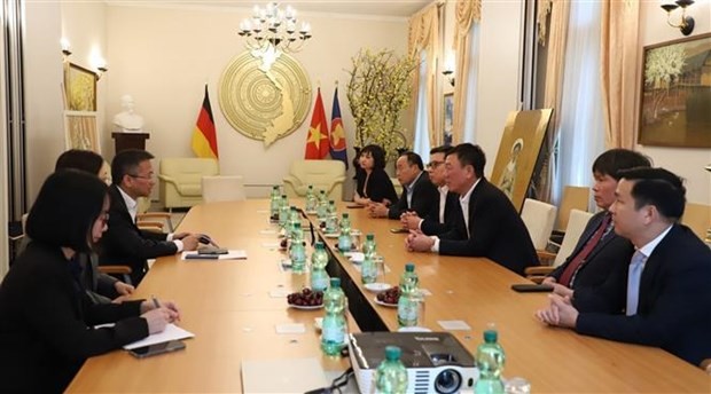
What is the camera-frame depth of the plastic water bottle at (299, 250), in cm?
310.7
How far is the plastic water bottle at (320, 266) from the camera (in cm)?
262.5
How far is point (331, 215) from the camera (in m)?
4.426
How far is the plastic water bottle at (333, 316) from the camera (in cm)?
193.7
